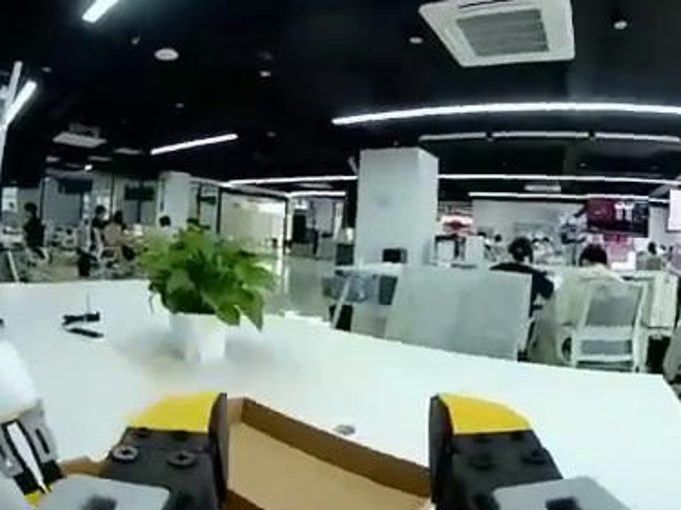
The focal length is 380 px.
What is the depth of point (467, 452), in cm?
7.3
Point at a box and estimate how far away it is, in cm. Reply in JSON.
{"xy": [318, 509], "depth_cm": 29.5}
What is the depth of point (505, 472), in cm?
6.2
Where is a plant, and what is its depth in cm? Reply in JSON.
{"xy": [202, 273], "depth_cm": 84.7}
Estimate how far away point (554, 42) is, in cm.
205.8
